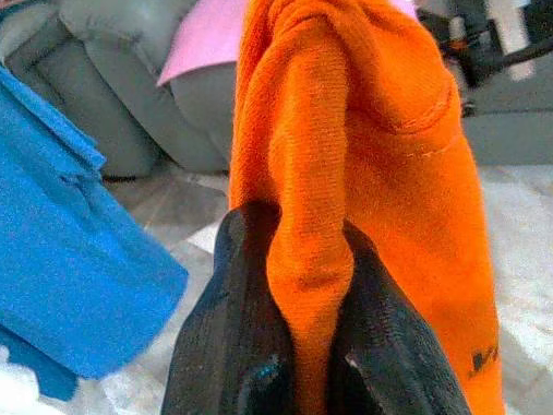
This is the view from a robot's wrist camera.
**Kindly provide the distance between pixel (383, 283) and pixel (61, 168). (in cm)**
72.6

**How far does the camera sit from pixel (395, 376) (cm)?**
5.6

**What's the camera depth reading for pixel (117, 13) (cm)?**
84.5

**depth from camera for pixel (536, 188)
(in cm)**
96.0

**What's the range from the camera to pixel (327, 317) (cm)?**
6.1

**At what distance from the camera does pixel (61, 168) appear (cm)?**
69.2

